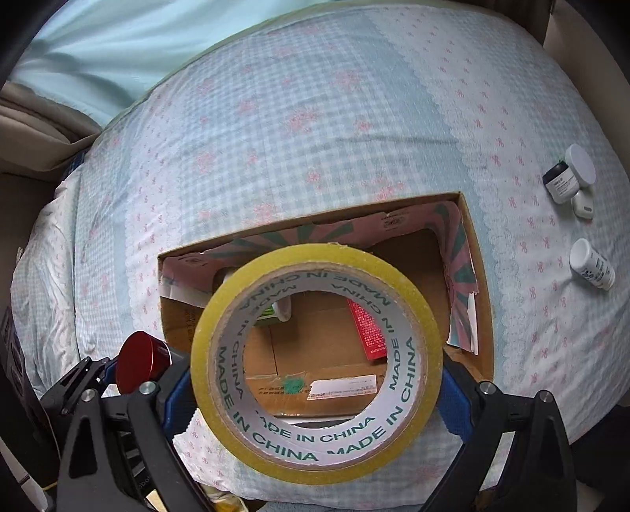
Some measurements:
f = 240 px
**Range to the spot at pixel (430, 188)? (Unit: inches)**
About 10.3 inches.

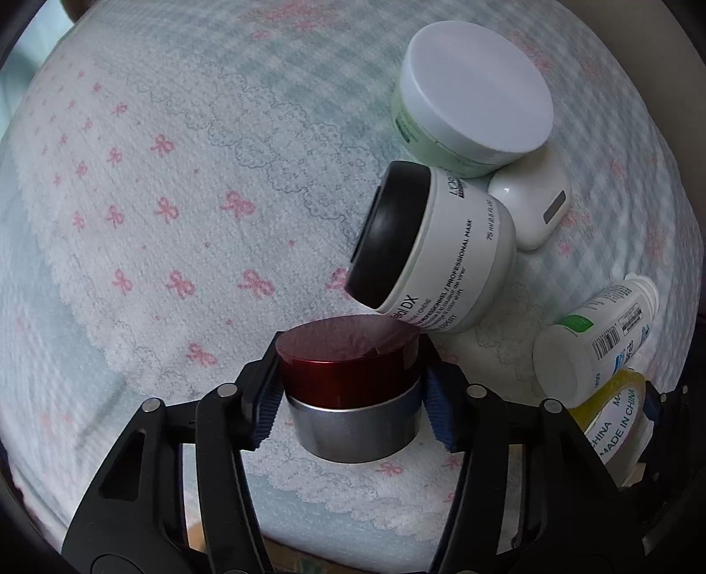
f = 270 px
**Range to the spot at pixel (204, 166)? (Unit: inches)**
About 4.3 inches.

